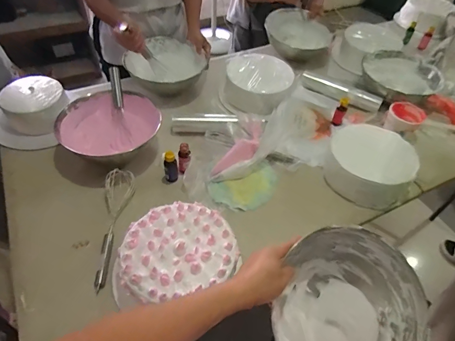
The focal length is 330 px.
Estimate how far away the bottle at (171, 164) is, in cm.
76.5
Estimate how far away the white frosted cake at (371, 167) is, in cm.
79.6
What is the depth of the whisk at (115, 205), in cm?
68.7
